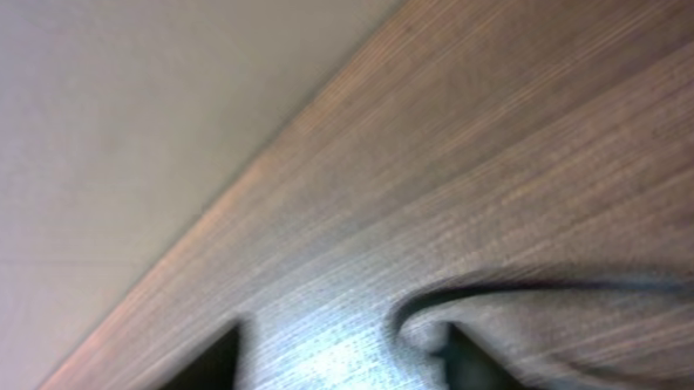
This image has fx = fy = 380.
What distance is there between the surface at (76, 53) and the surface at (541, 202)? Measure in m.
Roughly 0.26 metres
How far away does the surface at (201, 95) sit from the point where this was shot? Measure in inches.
Roughly 10 inches
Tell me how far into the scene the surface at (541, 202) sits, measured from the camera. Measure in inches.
Roughly 7 inches
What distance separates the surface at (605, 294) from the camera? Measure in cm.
Roughly 16 centimetres
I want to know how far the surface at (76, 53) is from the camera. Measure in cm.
Roughly 21 centimetres
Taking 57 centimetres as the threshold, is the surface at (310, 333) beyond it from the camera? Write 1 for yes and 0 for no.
0
